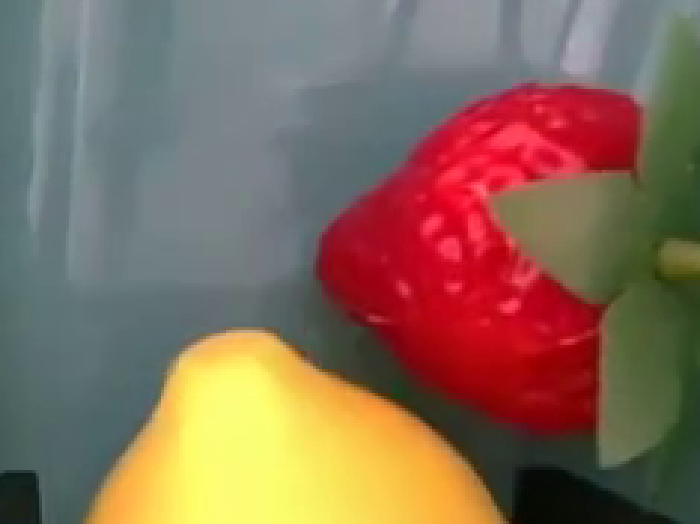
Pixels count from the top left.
[request] Using depth, how far is the point at column 427, row 87 from the point at column 621, row 519?
[reply] 0.051 meters
[request] Using depth, how far is the point at column 609, row 320 from the point at column 323, row 180?
[reply] 0.040 meters
[request] Using depth, how far is the point at column 344, row 245 from the point at column 540, row 519?
[reply] 0.035 meters
[request] how far away is the point at column 490, row 177 from the camera in this shot
[reply] 0.092 meters
[request] distance camera the point at column 540, row 519
[reply] 0.102 meters
[request] Which is at less depth: the point at column 621, row 519 or the point at column 427, row 87?
[reply] the point at column 621, row 519
[request] Which one is deeper in the image, the point at column 323, row 180 or the point at column 609, row 320?
[reply] the point at column 323, row 180
